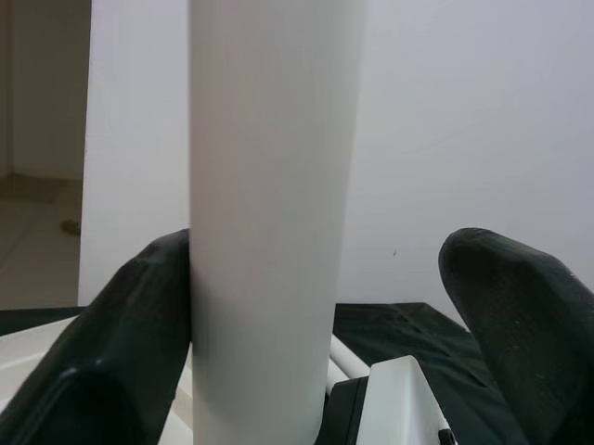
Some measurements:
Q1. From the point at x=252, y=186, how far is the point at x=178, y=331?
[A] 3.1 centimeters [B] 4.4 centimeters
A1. [A] 3.1 centimeters

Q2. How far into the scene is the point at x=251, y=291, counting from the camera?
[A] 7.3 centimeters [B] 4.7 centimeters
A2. [A] 7.3 centimeters

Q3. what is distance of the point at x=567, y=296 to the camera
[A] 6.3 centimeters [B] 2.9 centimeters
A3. [A] 6.3 centimeters

